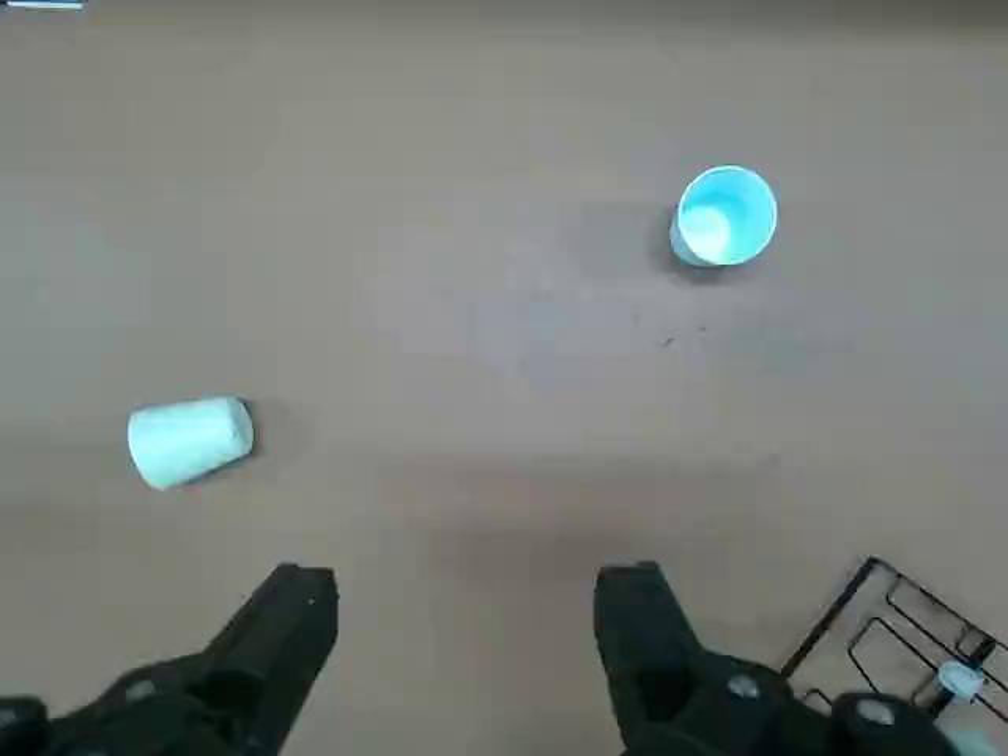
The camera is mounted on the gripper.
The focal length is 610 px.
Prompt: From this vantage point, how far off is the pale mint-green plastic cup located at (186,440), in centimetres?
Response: I'd say 53.2 cm.

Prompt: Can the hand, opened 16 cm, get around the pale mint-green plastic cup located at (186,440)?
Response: Yes

